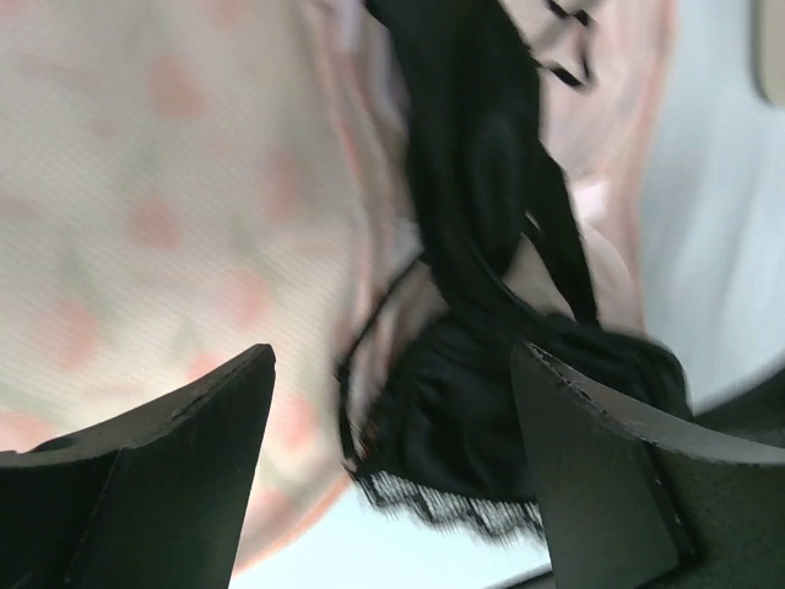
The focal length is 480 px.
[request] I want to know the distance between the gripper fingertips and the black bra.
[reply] 117 mm.
